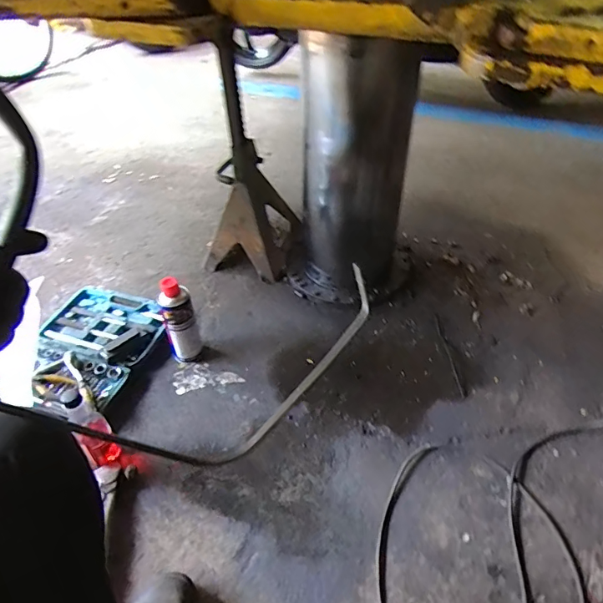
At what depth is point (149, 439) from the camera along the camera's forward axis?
905mm

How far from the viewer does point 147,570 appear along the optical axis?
74.8cm

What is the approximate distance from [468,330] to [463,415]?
0.777ft

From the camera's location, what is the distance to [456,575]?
72.7cm

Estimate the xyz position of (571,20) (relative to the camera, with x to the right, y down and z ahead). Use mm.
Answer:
(328, -341, 567)

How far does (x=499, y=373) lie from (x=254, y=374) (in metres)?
0.53

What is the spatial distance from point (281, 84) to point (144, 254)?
1578mm

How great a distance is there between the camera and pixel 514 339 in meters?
1.07

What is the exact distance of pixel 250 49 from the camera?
2.30 meters

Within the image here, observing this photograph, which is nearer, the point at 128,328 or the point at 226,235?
the point at 128,328

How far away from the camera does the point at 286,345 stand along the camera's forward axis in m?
1.08

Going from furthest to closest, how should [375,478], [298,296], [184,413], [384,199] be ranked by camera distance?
[298,296], [384,199], [184,413], [375,478]

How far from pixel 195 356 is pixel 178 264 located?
1.168 feet

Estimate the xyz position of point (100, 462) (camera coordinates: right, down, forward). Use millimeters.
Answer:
(-365, 292, 850)

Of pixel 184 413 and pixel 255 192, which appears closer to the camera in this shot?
pixel 184 413

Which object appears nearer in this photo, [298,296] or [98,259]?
[298,296]

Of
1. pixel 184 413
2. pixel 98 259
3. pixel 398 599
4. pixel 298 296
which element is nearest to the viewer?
pixel 398 599

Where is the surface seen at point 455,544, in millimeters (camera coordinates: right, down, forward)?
(250, 395, 758)

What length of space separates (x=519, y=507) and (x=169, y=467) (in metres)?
0.62

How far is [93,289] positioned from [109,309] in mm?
91

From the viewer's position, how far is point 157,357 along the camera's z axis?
3.442 feet

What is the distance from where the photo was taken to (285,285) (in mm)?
1223

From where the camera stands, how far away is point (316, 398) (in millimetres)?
968
